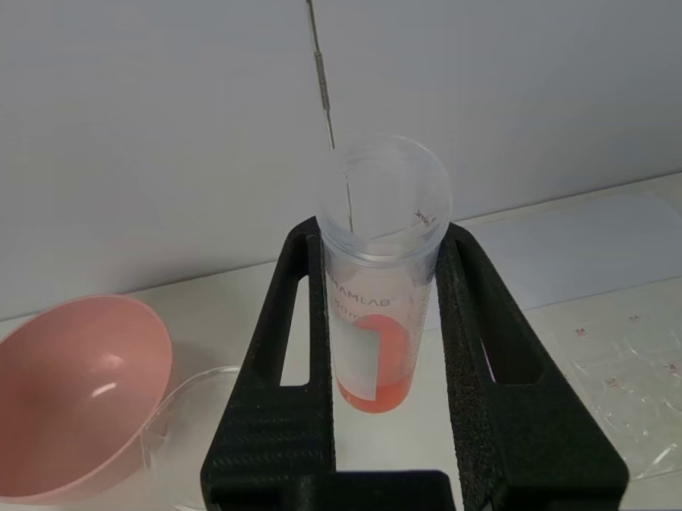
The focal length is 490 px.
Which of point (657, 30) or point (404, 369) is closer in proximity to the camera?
point (404, 369)

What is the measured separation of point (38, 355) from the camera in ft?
1.249

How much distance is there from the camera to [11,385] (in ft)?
1.200

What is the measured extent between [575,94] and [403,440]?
0.311 m

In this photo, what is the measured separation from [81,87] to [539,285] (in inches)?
15.15

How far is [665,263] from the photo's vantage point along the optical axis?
423mm

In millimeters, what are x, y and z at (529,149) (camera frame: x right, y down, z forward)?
(169, -95, 439)

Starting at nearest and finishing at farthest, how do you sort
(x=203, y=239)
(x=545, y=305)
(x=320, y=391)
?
(x=320, y=391), (x=545, y=305), (x=203, y=239)

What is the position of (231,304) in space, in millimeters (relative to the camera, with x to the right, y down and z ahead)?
(-101, 45, 456)

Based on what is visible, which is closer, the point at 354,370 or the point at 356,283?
the point at 356,283

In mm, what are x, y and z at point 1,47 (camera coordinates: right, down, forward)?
(-210, -128, 299)

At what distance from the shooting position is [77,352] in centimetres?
39.5

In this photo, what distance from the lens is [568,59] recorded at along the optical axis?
380mm

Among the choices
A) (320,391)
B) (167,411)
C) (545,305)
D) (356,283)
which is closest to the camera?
(320,391)

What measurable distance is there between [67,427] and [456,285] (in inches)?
15.20

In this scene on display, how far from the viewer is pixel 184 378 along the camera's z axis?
412 mm

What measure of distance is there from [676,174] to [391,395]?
0.482 m

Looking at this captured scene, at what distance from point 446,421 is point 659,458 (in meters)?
0.139

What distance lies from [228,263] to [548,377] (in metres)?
0.424

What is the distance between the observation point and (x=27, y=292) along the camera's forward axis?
17.87 inches

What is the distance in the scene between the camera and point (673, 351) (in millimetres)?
368

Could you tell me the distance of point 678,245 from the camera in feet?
1.419

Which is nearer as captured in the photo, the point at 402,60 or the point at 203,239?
the point at 402,60
